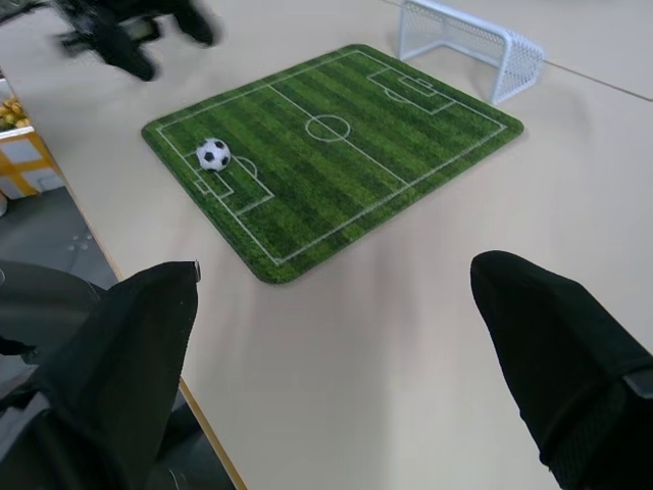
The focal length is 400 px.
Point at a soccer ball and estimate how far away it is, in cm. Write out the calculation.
Position in the image: (214, 155)
Edge pixels: (202, 143), (225, 167)
Span in pixels = sqrt((225 - 202)**2 + (167 - 143)**2) = 33 px
Actual span ~ 2.2 cm
Depth = focal length * actual span / span in pixels = 400 * 2.2 / 33 = 26.7 cm
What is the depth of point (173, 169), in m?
0.282
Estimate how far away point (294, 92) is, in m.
0.345
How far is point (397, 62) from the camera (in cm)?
37.2
